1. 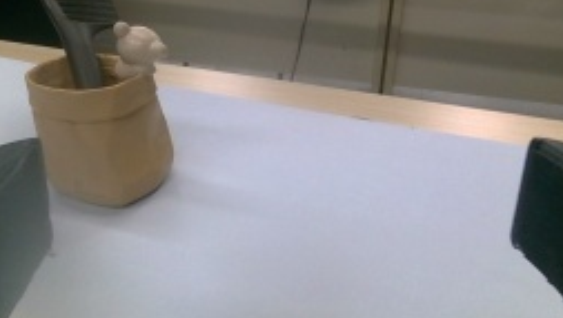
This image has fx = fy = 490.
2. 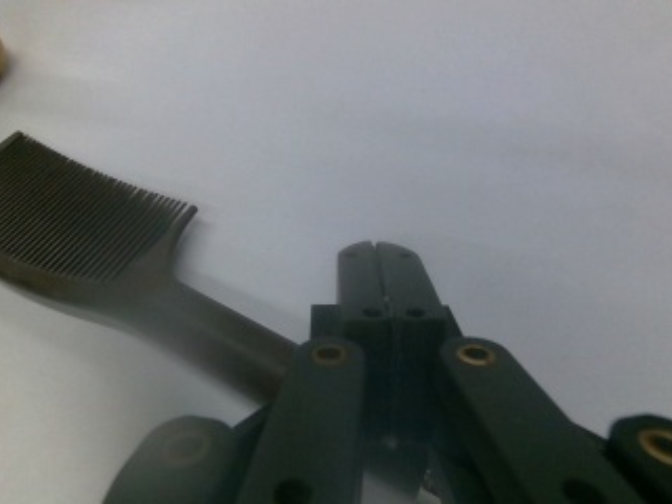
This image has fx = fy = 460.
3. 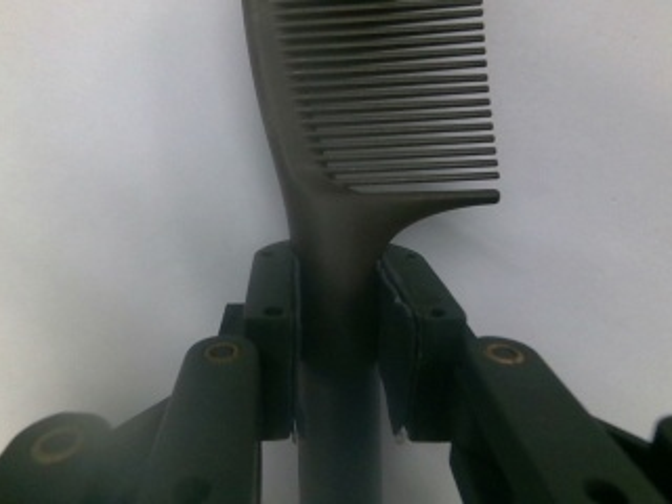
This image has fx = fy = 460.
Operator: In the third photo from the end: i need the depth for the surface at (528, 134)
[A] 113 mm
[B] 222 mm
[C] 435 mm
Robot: C
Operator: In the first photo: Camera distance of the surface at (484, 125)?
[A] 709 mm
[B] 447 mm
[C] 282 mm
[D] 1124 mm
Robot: B
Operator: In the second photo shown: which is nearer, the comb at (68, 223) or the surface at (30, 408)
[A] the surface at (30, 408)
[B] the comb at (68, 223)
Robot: A
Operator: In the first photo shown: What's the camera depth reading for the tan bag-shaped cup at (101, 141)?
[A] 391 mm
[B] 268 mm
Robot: B
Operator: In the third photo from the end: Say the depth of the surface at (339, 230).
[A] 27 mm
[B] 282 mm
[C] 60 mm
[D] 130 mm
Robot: B
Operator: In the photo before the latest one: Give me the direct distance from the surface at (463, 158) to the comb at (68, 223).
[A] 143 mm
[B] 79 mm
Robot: A
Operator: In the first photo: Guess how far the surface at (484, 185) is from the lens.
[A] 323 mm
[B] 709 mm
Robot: A
